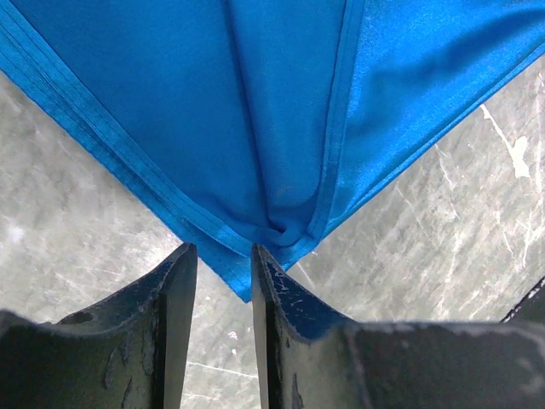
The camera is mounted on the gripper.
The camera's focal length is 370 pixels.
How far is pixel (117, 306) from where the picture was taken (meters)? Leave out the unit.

0.080

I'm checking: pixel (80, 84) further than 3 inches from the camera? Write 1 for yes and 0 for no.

1

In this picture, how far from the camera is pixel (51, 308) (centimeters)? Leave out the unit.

16.5

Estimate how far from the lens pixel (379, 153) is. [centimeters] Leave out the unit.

17.8

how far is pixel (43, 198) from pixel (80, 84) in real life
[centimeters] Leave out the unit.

5.2

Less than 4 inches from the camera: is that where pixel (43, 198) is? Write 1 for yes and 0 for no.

0

